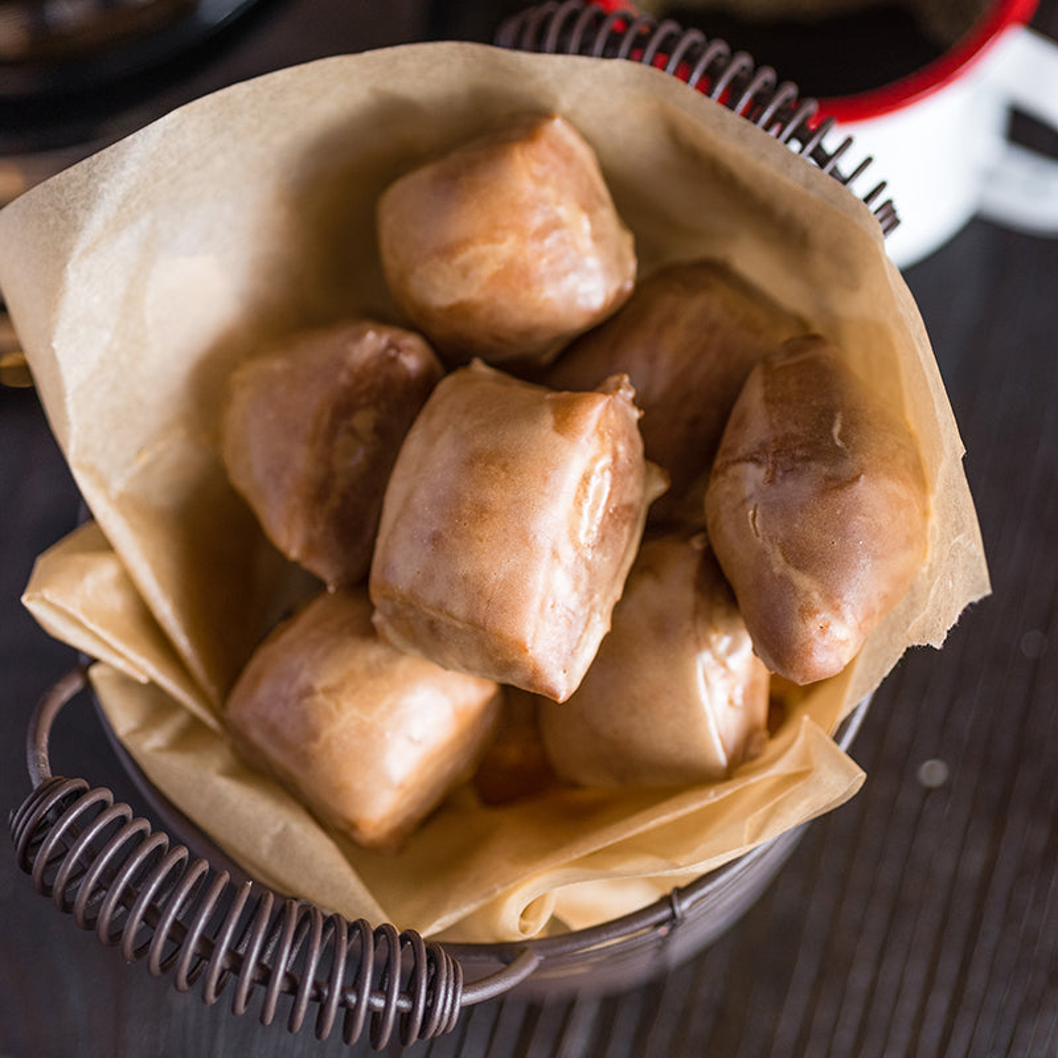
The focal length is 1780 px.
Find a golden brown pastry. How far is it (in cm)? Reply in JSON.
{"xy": [816, 511], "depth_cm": 31.9}
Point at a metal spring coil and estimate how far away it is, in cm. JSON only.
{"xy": [229, 923], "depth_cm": 29.9}
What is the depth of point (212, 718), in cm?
36.5
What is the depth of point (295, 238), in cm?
37.8
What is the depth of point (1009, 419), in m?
0.431
